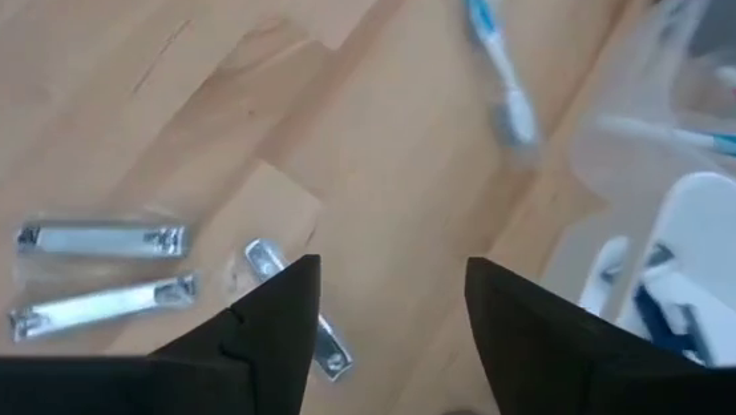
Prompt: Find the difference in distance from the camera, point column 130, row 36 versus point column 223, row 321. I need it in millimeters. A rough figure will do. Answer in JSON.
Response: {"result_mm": 154}

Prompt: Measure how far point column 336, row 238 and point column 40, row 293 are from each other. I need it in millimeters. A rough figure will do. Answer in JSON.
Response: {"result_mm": 139}

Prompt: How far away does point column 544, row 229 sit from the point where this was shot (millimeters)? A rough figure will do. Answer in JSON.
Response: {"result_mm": 247}

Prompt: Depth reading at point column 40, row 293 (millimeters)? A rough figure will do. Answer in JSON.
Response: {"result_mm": 194}

